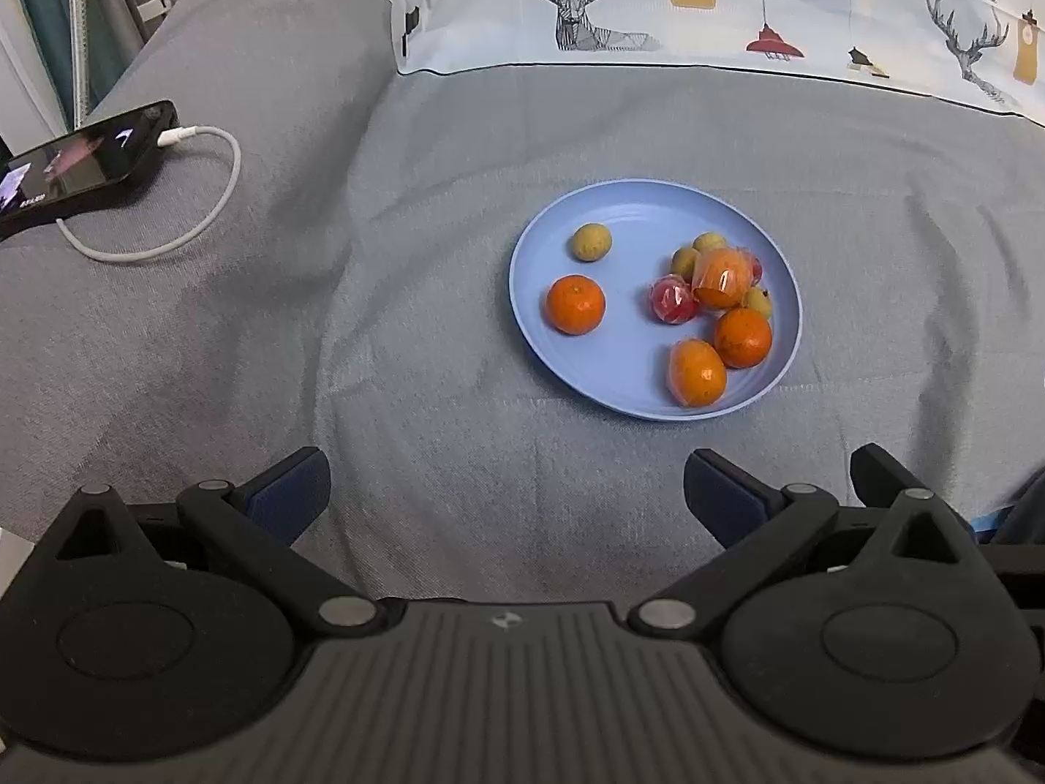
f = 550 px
Depth-wise, which is further back, the plate at <629, 214> or the wrapped red fruit at <673, 300>?
[a] the wrapped red fruit
[b] the plate
-> b
Give me the width of the wrapped red fruit at <673, 300>, please.
[a] 29 mm
[b] 62 mm
-> a
Please tell me the depth of the small yellow-brown fruit at <591, 241> as seen from the camera.
[a] 368 mm
[b] 174 mm
[c] 83 mm
-> a
